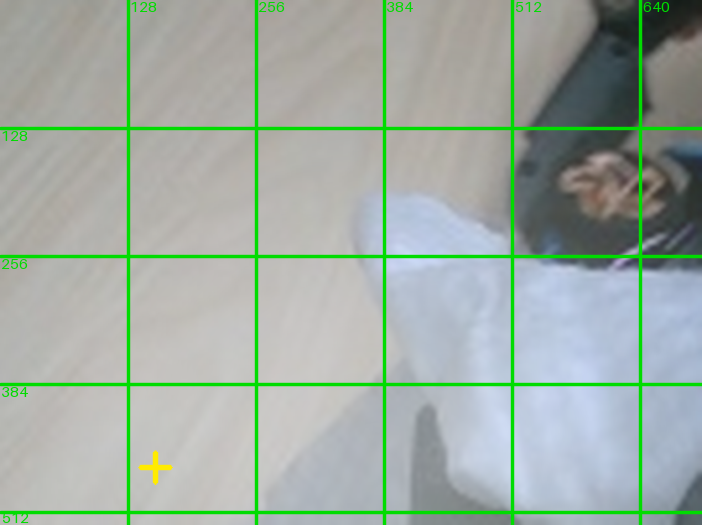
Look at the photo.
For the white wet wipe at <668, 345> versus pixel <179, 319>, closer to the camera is the white wet wipe at <668, 345>.
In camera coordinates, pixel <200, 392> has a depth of 9.2 in.
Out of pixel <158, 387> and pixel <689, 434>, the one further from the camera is pixel <158, 387>.
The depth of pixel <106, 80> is 12.3 in.
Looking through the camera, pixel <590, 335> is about 3.9 in away.
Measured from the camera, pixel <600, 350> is 3.8 in away.
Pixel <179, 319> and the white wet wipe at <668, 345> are 6.5 in apart.
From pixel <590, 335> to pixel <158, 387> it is 5.9 in.
